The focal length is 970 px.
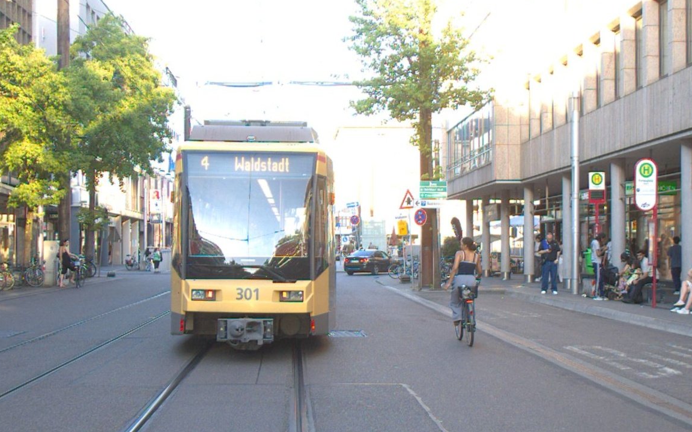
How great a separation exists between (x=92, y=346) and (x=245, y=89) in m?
24.8

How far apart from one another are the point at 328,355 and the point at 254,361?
3.89 ft

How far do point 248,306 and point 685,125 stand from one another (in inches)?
532

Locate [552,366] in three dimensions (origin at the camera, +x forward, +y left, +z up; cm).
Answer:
(1328, -283, -198)

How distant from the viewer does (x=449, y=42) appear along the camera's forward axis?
121 ft

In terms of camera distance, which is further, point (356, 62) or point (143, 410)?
point (356, 62)

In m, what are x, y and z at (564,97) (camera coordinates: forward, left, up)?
(33.25, -7.45, 3.86)

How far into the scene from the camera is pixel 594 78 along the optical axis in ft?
98.0

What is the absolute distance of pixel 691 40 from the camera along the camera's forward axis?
23.0 m

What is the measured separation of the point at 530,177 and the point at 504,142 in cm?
200

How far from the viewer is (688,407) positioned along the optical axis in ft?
32.8

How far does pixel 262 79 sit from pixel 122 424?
29.3 m

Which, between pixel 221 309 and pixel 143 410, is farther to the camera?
pixel 221 309

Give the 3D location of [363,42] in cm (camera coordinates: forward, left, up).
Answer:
(3542, -63, 602)

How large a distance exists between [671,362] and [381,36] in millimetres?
24131

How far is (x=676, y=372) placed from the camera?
1243cm

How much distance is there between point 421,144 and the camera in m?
36.6

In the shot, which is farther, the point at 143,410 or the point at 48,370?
the point at 48,370

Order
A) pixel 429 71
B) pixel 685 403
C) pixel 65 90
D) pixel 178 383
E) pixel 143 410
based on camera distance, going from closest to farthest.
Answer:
1. pixel 143 410
2. pixel 685 403
3. pixel 178 383
4. pixel 65 90
5. pixel 429 71

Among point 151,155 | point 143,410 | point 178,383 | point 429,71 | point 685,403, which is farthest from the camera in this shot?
point 151,155

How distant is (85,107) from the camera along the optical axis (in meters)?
34.3

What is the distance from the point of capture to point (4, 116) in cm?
3292

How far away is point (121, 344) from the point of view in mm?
16069
